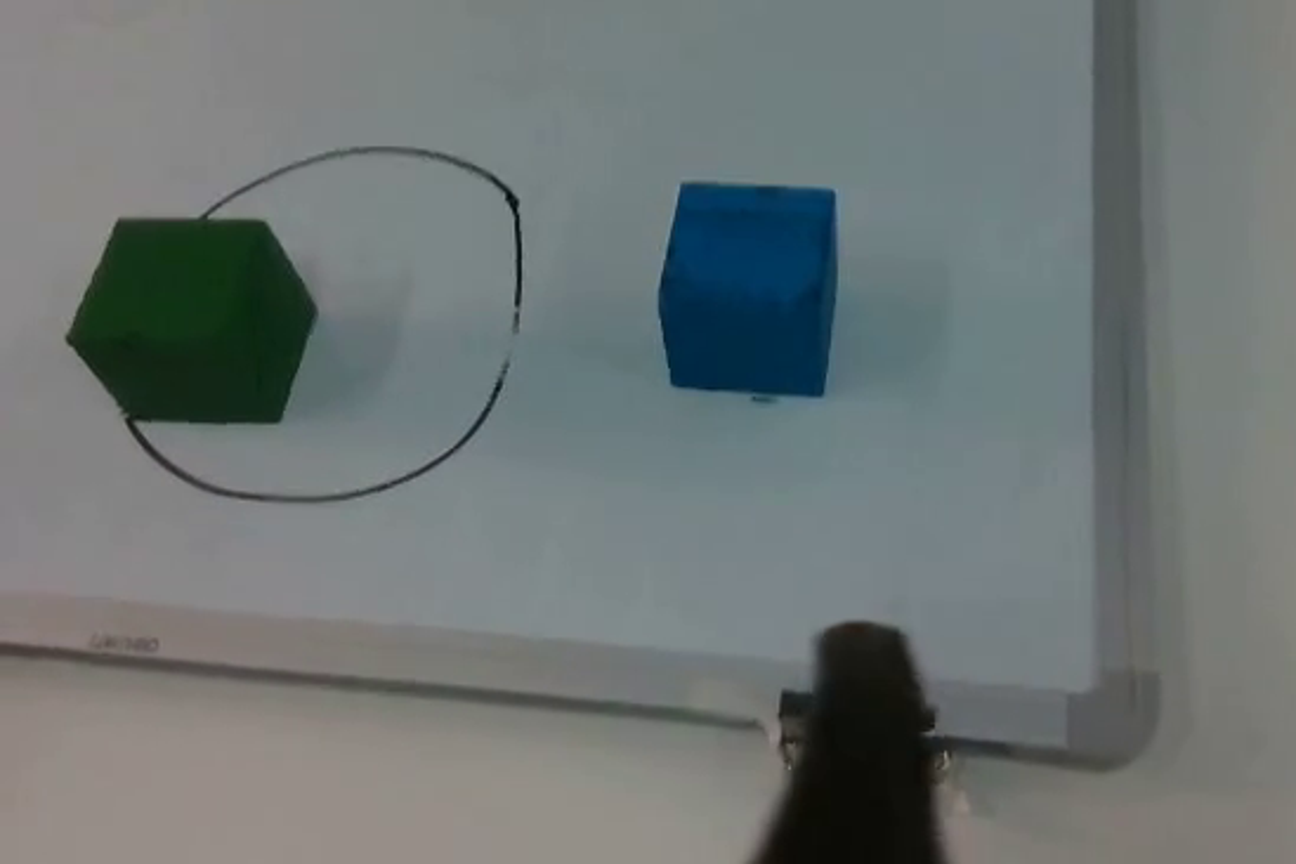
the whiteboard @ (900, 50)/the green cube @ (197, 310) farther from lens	whiteboard
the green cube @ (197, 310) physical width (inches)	2.9
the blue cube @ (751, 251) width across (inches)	2.1
